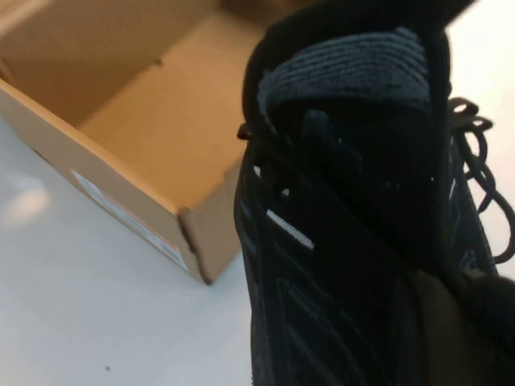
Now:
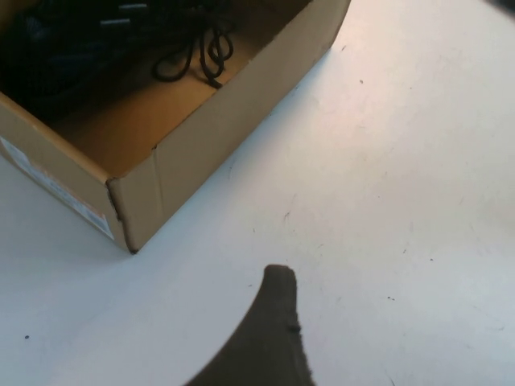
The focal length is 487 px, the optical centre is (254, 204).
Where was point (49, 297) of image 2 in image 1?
[127, 332]
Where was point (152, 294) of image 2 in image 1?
[230, 327]
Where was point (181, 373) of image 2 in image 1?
out of view
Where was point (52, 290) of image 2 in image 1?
[130, 326]
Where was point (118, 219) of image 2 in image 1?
[191, 250]
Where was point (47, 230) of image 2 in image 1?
[123, 263]
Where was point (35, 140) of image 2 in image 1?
[106, 174]
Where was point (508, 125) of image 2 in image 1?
out of view
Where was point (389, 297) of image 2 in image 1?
hidden
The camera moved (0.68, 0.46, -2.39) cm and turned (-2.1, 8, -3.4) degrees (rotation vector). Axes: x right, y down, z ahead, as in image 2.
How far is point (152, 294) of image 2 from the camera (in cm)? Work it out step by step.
Match in image 1: (230, 327)
Lens distortion: small
With the camera's turn undone = (230, 327) rotated by (2.1, -8, 3.4) degrees = (155, 306)
Disparity in y = 306 - 294 = 12 px
Pixels from centre = 306 - 204 = 102 px
Depth = (focal length * move down - pixels from centre * move ahead) / disparity = (487 * 0.46 - 102 * (-2.39)) / 12 = (224.02 - (-243.78)) / 12 = 467.8 / 12 = 39.0 cm
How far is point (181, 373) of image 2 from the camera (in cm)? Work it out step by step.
Match in image 1: out of view, so can't triangulate
Depth: about 36.6 cm
